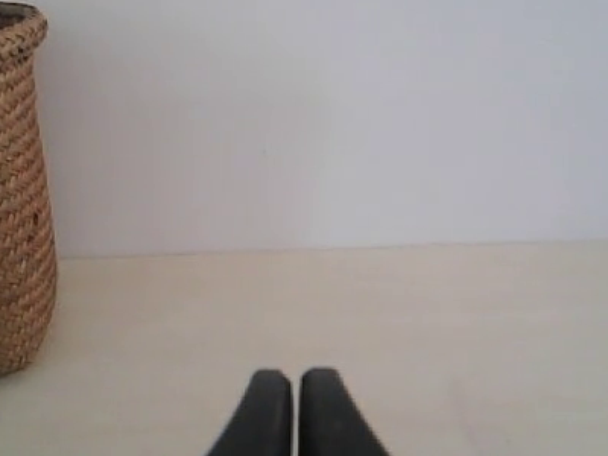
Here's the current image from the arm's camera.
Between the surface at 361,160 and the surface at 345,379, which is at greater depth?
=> The surface at 361,160.
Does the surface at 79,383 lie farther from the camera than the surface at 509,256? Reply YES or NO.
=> NO.
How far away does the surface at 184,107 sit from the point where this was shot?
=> Approx. 64.2 centimetres.
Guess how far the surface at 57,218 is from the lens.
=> Approx. 68.7 centimetres.
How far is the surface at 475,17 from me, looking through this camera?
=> Approx. 61.0 centimetres.
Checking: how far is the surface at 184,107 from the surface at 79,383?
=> Approx. 24.6 centimetres.
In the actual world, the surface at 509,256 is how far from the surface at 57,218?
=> Approx. 41.5 centimetres.
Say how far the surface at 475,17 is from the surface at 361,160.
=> Approx. 15.2 centimetres.
